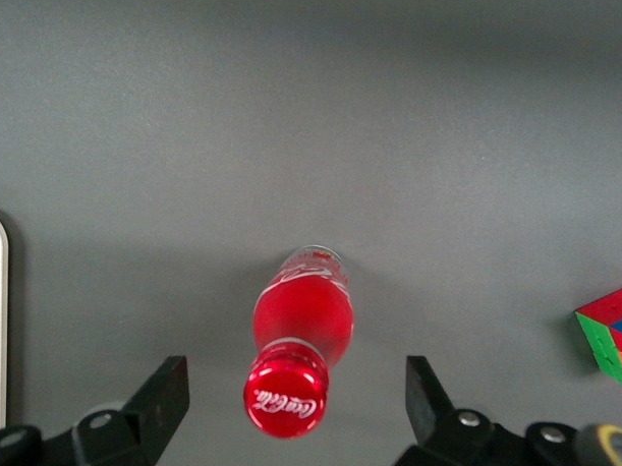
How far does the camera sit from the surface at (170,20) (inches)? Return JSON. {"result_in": 11.2}
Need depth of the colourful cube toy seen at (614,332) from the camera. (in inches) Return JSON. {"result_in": 10.5}
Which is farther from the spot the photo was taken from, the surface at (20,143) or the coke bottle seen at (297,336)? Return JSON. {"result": "surface at (20,143)"}
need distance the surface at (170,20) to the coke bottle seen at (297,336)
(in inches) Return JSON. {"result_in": 10.0}
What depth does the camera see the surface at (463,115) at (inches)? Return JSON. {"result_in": 11.4}
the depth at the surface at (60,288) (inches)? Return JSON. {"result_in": 12.1}
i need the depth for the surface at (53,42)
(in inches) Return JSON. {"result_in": 11.3}
